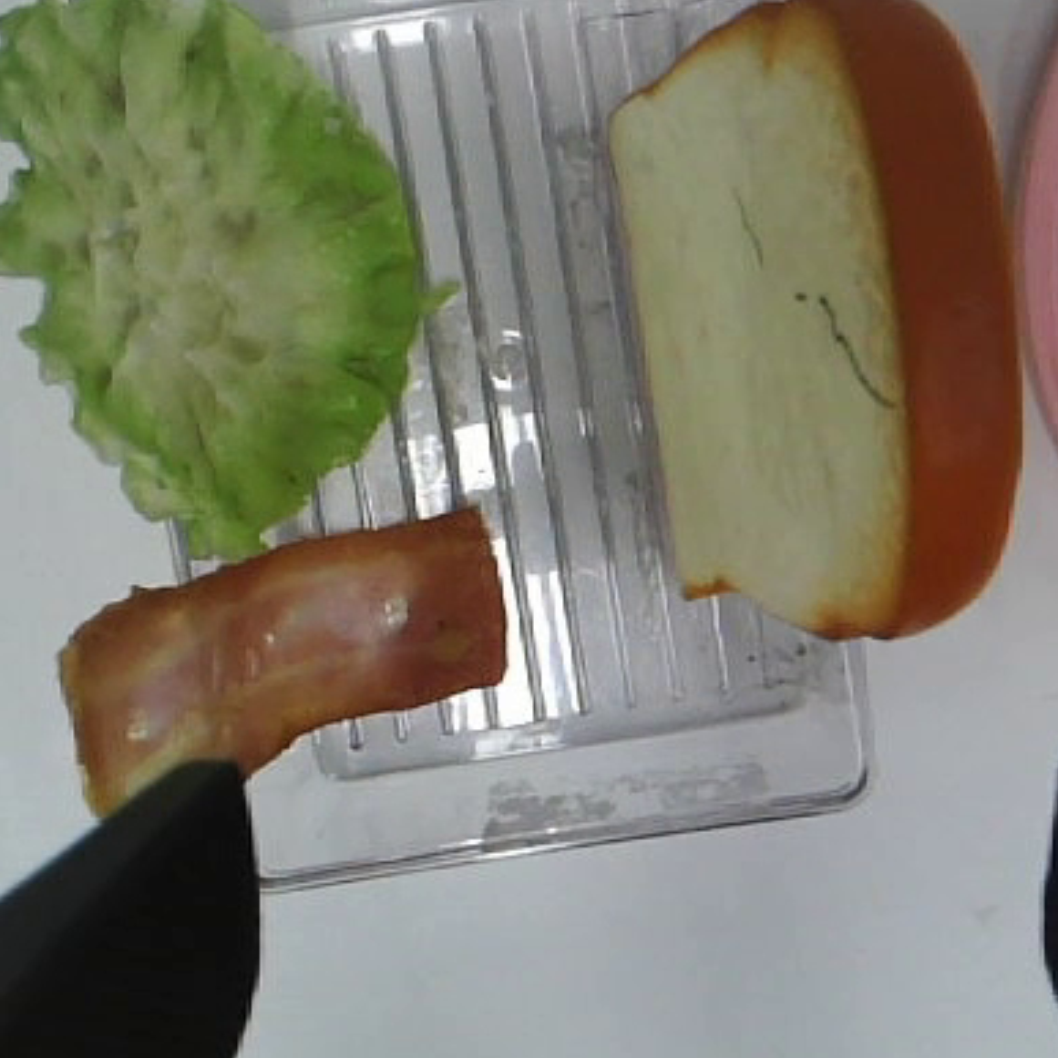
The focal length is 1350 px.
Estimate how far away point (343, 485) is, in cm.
31.3
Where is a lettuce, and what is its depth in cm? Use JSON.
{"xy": [203, 282], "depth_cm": 28.0}
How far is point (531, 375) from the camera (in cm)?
31.1
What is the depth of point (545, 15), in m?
0.303
